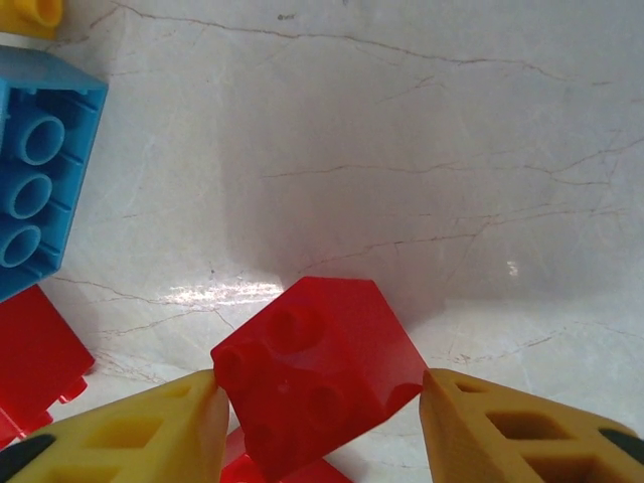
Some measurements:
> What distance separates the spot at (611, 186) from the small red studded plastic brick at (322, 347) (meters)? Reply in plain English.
In the real scene, the spot at (611, 186) and the small red studded plastic brick at (322, 347) are separated by 0.081 meters, point to point.
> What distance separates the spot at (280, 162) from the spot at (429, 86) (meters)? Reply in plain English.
In the real scene, the spot at (280, 162) and the spot at (429, 86) are separated by 0.042 meters, point to point.
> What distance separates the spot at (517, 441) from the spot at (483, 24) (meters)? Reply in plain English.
In the real scene, the spot at (517, 441) and the spot at (483, 24) are separated by 0.085 meters, point to point.
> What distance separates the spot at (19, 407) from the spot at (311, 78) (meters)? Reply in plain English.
In the real scene, the spot at (19, 407) and the spot at (311, 78) are separated by 0.123 meters, point to point.
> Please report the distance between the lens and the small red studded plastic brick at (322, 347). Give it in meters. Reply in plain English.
Relative to the camera, the small red studded plastic brick at (322, 347) sits at a depth of 0.080 meters.
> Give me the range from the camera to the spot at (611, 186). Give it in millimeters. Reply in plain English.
The spot at (611, 186) is at a depth of 97 millimeters.
